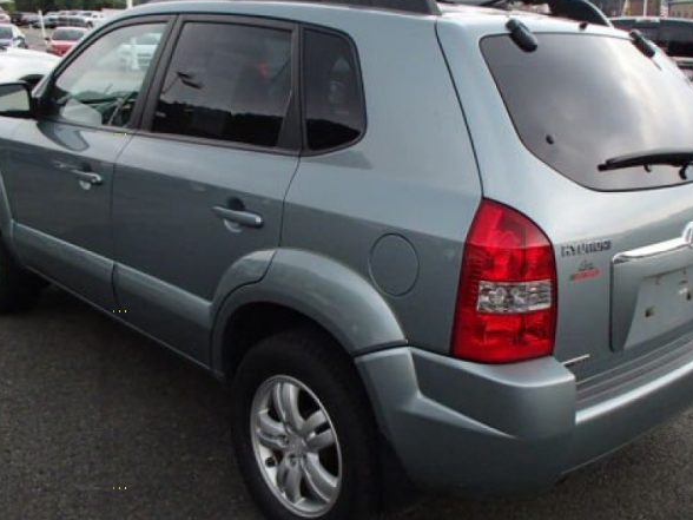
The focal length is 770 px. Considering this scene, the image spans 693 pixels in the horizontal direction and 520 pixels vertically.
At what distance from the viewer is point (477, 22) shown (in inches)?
92.4

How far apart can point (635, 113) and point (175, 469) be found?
2.14m

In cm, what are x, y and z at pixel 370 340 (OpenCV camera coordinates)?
(7, 23, 220)

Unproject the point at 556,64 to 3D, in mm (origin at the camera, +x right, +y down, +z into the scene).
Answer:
(669, -622, 2432)

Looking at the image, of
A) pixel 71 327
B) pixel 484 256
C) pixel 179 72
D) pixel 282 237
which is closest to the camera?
pixel 484 256

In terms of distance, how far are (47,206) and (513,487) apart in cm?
268

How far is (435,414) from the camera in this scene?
2131 mm

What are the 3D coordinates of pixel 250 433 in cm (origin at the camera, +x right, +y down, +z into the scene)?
(-34, 61, 273)

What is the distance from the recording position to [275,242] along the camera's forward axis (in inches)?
98.6

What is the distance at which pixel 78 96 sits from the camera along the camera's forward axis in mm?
3731

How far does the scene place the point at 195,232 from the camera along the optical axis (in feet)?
9.32

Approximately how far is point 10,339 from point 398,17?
2.97 metres

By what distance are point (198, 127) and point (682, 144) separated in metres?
1.75

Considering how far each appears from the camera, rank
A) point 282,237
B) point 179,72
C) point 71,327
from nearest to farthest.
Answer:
point 282,237 < point 179,72 < point 71,327

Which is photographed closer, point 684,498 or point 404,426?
point 404,426

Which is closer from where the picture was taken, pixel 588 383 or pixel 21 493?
pixel 588 383

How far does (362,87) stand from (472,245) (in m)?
0.67

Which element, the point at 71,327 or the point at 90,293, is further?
the point at 71,327

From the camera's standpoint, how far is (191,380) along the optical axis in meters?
3.80

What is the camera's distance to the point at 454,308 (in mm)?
2069

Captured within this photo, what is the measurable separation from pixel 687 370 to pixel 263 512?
1503 millimetres

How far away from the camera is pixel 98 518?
270cm

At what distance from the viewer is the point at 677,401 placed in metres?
2.48
